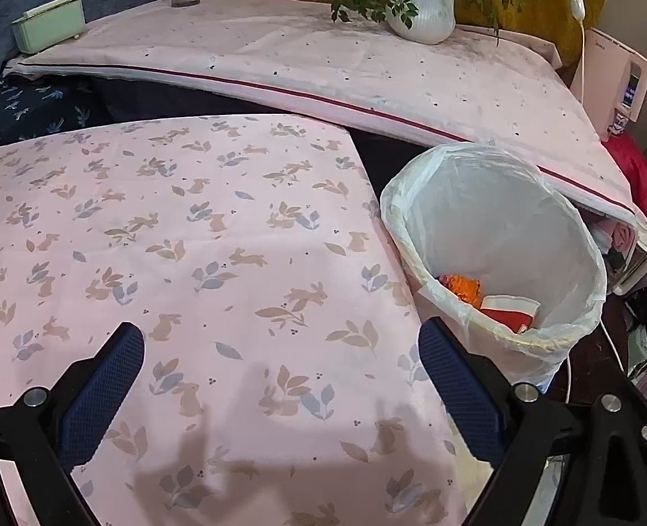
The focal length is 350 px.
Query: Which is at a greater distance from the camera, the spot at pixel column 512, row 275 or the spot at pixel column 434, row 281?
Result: the spot at pixel column 512, row 275
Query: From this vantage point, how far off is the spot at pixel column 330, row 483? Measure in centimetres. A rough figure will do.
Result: ~17 cm
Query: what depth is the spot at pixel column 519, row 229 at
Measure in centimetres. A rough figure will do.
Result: ~40 cm
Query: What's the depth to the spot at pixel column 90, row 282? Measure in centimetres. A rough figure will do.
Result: ~23 cm
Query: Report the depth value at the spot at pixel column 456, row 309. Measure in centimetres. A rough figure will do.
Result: ~24 cm
